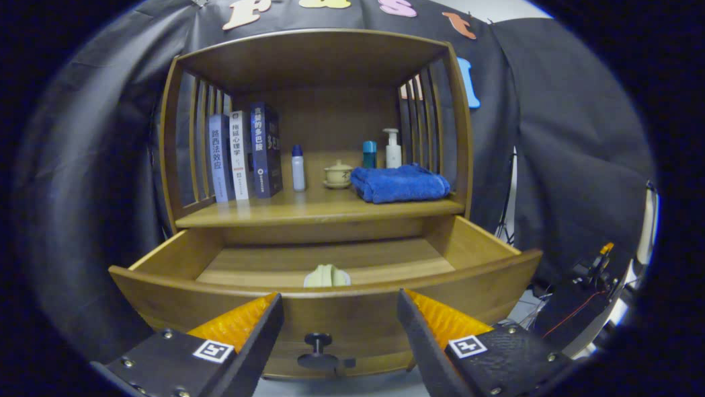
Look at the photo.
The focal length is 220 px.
What's the range from the camera to the small teal bottle @ column 369, row 154? A rough figure will do.
Answer:
Roughly 58 cm.
depth from camera for the point at column 453, row 202
A rough figure will do.
Answer:
Roughly 40 cm.
the point at column 294, row 219 or the point at column 361, row 350 nearer to camera
Answer:
The point at column 361, row 350.
how far the small teal bottle @ column 369, row 154 from the point at column 453, row 202
A rough figure will do.
Answer:
Roughly 27 cm.
What's the camera depth reading for the point at column 402, row 192? A rough figure will do.
Answer:
Roughly 39 cm.
